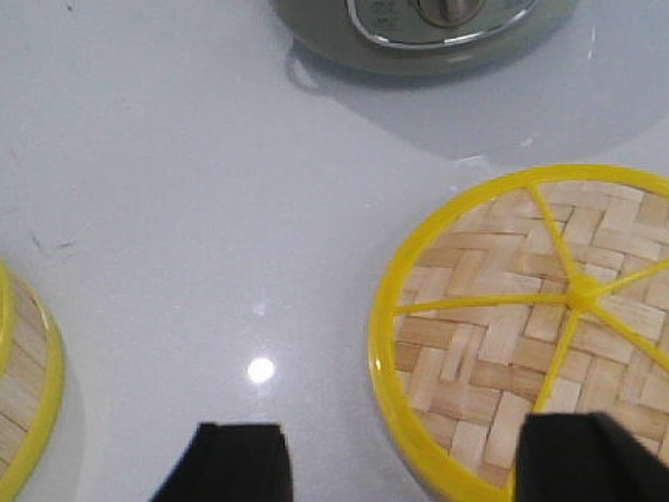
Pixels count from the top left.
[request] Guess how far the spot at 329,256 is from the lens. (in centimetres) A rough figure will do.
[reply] 47
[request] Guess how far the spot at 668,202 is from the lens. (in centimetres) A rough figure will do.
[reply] 41
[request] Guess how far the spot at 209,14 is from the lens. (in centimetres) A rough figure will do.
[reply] 64
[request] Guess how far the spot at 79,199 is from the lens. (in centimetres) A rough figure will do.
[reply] 53
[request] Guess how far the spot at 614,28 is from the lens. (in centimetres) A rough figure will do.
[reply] 54
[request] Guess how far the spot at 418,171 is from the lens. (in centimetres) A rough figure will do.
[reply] 49
